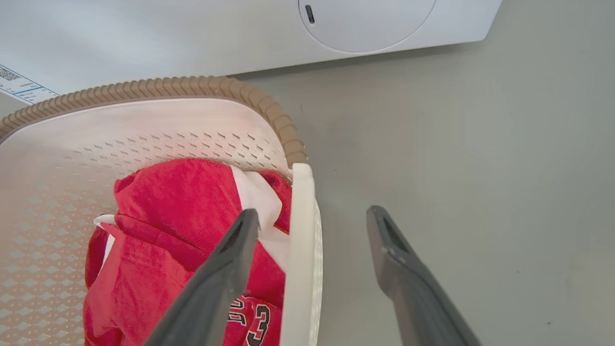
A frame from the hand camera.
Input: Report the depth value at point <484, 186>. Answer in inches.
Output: 9.0
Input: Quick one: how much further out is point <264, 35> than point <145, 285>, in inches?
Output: 1.4
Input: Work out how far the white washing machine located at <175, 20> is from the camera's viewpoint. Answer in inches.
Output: 8.4
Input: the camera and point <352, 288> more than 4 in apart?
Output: Yes
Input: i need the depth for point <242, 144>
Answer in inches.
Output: 7.2
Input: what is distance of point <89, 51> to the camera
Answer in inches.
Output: 9.9
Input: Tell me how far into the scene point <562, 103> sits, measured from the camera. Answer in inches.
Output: 9.0
